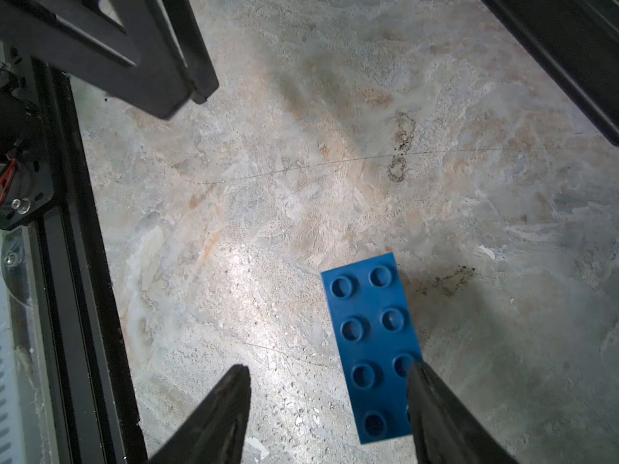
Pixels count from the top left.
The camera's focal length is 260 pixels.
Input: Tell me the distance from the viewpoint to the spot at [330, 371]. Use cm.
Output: 18.0 cm
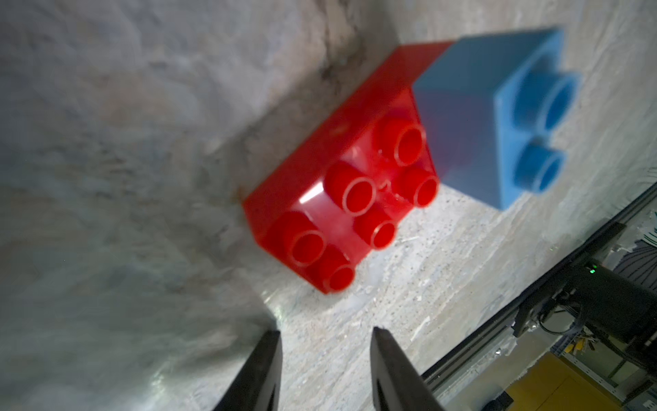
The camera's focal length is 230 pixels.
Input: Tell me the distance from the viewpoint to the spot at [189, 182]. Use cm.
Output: 5.7 cm
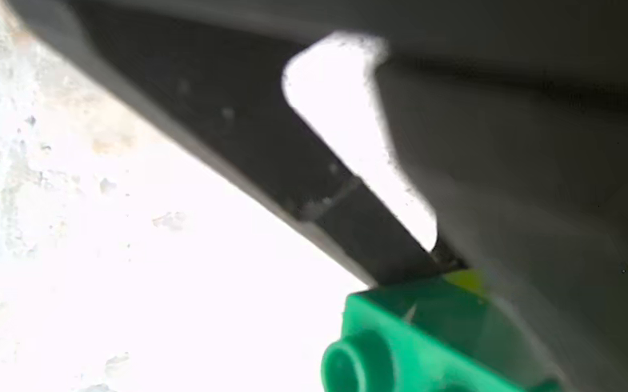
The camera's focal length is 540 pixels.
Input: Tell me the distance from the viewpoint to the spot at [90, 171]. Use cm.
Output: 15.4 cm
